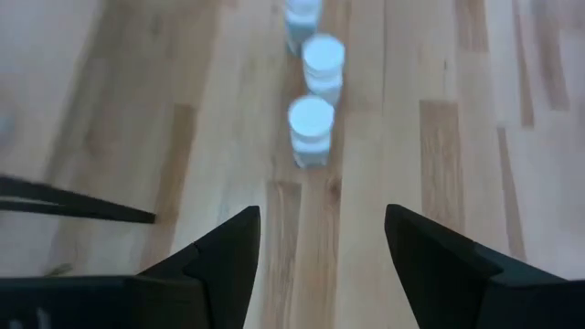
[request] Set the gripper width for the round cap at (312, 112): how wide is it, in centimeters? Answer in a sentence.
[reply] The breadth of the round cap at (312, 112) is about 4 centimeters.
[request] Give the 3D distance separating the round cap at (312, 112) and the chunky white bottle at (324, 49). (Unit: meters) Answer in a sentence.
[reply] As the crow flies, the round cap at (312, 112) to the chunky white bottle at (324, 49) is 0.07 meters.
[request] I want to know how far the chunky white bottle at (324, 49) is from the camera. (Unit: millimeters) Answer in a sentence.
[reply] The chunky white bottle at (324, 49) appears at a camera distance of 278 millimeters.
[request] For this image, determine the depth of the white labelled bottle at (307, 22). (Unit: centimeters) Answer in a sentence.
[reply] The white labelled bottle at (307, 22) lies at roughly 32 centimeters from the camera.
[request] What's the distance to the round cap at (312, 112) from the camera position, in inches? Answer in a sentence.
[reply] The round cap at (312, 112) is at a depth of 10 inches.
